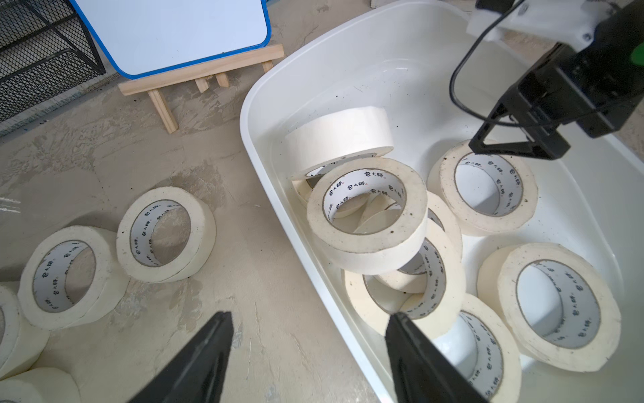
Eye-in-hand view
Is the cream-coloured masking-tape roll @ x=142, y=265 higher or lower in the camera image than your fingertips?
higher
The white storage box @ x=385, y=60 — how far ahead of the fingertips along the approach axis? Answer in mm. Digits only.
318
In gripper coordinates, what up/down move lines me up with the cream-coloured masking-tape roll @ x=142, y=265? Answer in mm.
down 106
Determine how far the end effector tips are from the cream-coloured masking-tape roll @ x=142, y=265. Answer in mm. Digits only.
275
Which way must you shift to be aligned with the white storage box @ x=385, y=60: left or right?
right
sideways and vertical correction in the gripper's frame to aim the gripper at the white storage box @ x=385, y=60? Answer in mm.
right 109; up 104
